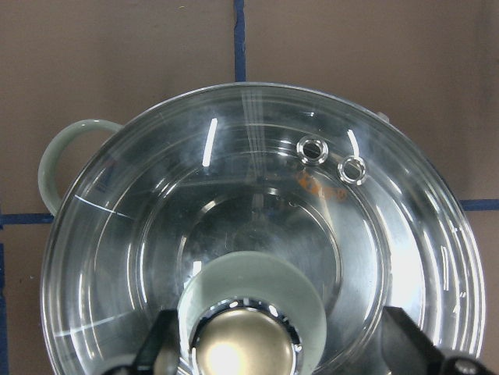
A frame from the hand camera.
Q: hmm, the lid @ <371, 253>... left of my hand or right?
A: right
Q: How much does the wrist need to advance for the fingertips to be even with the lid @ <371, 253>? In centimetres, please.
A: approximately 10.2 cm
